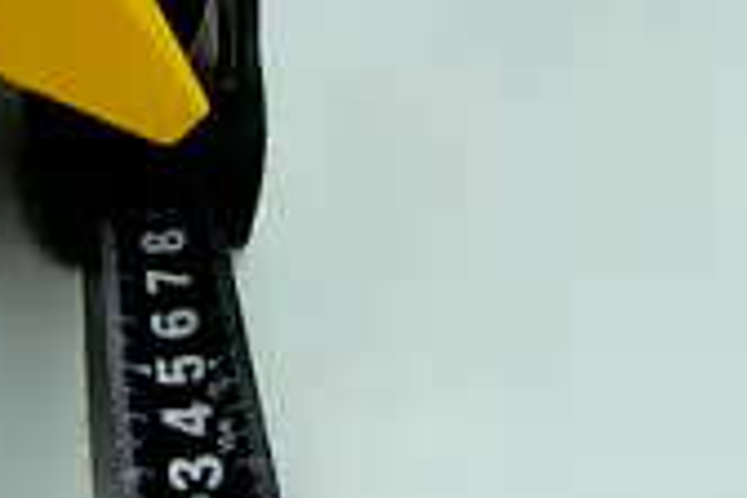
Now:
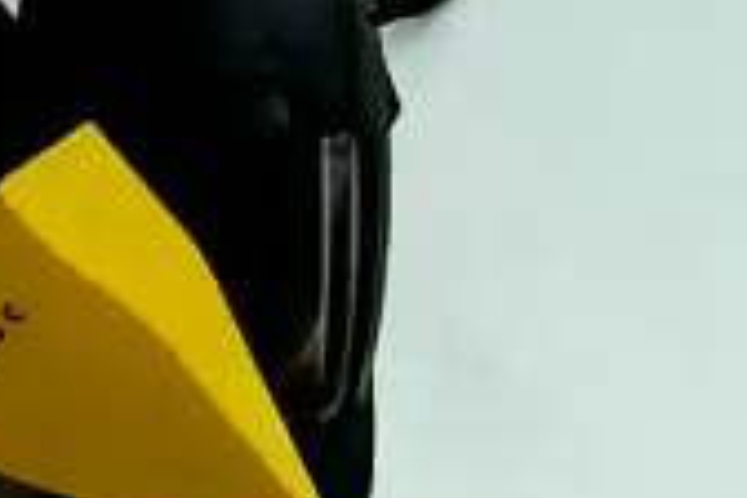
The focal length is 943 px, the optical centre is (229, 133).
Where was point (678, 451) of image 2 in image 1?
[536, 170]
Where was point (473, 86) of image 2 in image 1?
out of view
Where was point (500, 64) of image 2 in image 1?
out of view
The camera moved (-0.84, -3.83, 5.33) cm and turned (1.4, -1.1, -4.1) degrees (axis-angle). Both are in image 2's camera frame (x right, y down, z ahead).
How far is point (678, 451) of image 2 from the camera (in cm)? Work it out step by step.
Same point in image 1: (536, 170)
Lens distortion: too large to triangulate
Estimated depth ~ 14.7 cm
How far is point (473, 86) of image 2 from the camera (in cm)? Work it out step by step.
Same point in image 1: out of view, so can't triangulate
Estimated depth ~ 23.3 cm
